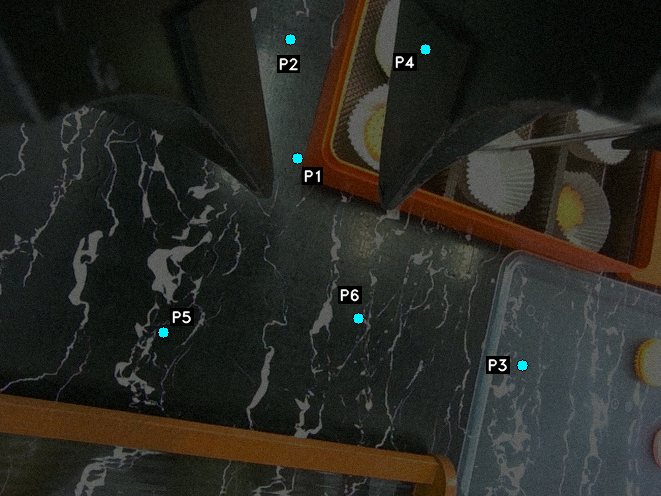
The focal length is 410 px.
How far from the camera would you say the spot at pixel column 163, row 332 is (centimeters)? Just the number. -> 29.0
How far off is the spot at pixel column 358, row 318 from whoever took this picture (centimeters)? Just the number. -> 33.6
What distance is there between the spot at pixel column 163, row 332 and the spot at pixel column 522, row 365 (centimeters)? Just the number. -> 32.5
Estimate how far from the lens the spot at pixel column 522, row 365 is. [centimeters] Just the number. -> 38.7
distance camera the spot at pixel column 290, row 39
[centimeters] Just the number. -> 32.4
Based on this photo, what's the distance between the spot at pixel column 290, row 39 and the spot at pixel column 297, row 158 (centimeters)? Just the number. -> 9.7
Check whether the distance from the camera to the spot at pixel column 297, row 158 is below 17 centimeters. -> No
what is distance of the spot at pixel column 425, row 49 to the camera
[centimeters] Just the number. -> 8.8
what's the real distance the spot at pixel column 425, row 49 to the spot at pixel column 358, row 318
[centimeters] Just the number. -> 27.0
